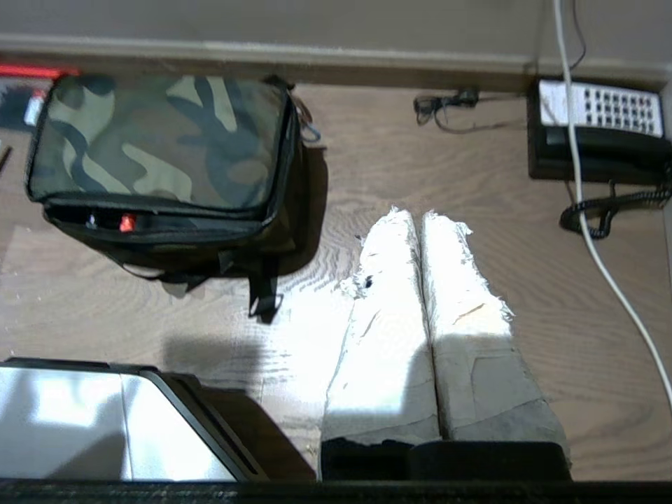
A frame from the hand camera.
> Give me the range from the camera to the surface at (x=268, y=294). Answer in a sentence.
Its depth is about 27.6 in.
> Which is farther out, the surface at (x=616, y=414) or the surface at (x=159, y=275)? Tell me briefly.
The surface at (x=159, y=275), by depth.
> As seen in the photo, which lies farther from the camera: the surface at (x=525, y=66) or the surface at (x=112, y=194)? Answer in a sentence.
The farther one is the surface at (x=525, y=66).
